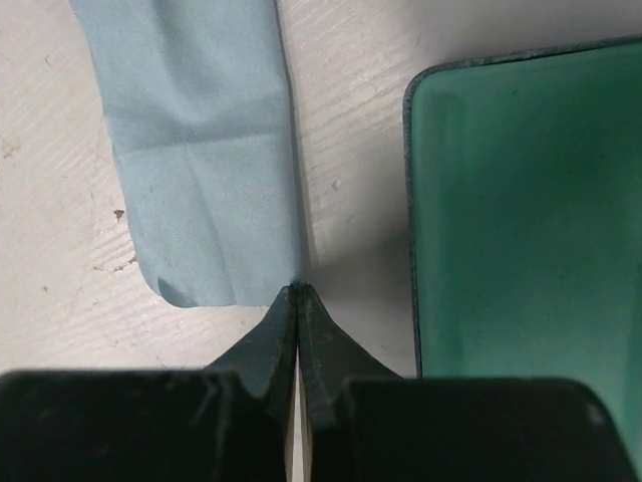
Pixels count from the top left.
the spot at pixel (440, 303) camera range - 13.4 cm
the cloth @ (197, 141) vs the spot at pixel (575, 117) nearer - the spot at pixel (575, 117)
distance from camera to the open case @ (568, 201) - 11.1 cm
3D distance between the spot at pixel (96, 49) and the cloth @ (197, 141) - 4.4 cm
